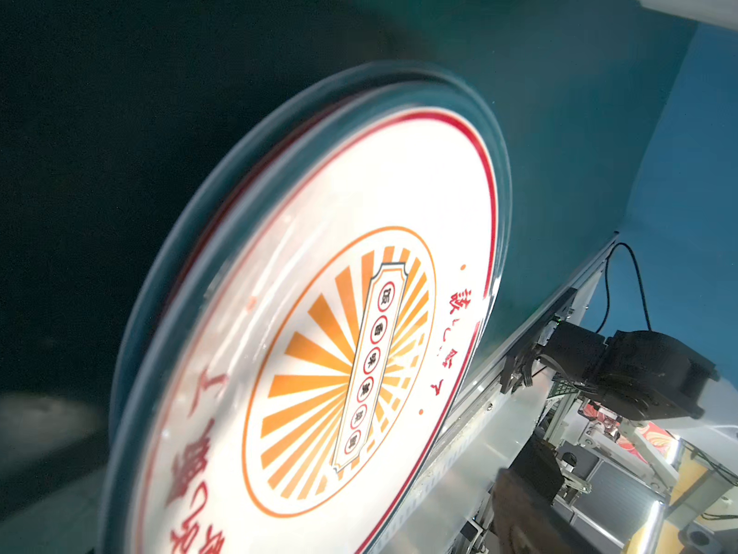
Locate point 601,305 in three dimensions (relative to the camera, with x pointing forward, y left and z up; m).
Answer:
(0.690, -0.480, -0.059)

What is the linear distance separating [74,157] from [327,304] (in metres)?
0.07

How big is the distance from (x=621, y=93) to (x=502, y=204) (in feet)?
0.82

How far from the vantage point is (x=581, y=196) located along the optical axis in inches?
13.95

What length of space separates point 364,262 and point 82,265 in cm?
8.0

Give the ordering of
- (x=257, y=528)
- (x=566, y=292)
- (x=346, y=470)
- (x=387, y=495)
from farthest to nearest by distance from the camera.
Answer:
(x=566, y=292), (x=387, y=495), (x=346, y=470), (x=257, y=528)

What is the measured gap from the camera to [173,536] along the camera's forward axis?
0.07m

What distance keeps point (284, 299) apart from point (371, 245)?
1.48 inches

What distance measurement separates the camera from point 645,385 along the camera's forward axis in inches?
13.44

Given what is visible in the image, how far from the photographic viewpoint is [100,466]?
0.08m

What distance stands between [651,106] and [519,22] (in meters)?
0.39

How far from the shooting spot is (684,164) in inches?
21.17

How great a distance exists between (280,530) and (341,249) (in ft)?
0.40

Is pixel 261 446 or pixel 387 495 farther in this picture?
pixel 387 495

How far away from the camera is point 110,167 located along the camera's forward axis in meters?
0.06

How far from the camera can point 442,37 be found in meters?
0.12

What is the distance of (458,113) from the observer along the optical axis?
10.7 centimetres

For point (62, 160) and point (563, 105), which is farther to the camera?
point (563, 105)

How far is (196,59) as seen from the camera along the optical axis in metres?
0.07

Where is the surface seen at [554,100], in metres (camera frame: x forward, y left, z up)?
(0.215, -0.116, 0.104)

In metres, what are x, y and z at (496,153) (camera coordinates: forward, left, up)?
(0.141, -0.053, 0.049)

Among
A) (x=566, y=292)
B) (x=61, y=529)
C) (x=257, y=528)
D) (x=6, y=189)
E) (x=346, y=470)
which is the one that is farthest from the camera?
(x=566, y=292)

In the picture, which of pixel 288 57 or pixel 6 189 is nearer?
pixel 6 189
